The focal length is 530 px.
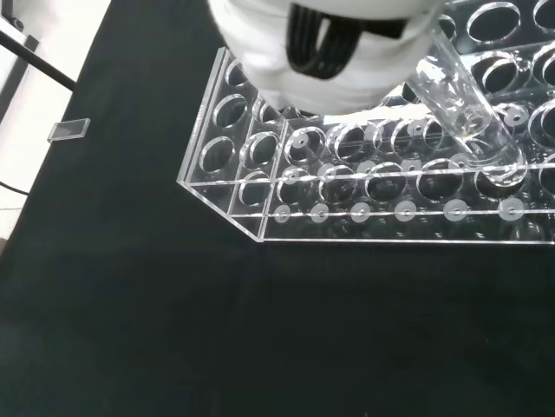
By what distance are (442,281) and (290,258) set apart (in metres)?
0.08

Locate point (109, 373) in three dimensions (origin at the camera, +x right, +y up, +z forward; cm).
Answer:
(-10.1, -9.8, 31.6)

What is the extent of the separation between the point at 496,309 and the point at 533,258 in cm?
2.7

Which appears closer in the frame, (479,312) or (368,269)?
(479,312)

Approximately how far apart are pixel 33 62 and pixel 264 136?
88.2cm

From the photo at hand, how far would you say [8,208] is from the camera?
2.00m

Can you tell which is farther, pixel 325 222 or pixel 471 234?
pixel 325 222

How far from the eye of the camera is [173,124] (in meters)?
0.39

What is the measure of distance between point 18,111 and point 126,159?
2047mm

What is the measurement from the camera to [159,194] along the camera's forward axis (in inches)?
14.35

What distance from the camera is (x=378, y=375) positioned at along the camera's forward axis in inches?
9.40

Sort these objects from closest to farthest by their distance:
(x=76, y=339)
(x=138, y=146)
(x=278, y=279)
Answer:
(x=278, y=279) < (x=76, y=339) < (x=138, y=146)

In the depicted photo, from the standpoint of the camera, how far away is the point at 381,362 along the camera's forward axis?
0.24m

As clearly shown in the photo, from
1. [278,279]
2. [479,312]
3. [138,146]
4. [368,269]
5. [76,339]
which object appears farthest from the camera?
[138,146]

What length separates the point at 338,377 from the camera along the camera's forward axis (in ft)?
0.81

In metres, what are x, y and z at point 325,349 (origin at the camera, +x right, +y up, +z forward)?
(0.022, -0.068, 0.256)

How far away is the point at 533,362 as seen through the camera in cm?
21.1

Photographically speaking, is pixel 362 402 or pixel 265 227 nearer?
pixel 362 402

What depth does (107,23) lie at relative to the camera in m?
0.51

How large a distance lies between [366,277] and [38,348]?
0.23 metres

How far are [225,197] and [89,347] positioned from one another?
14.6 cm

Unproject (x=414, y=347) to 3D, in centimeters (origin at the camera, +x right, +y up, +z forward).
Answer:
(5.9, -6.1, 23.6)

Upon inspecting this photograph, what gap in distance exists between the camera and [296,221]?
29.3 centimetres
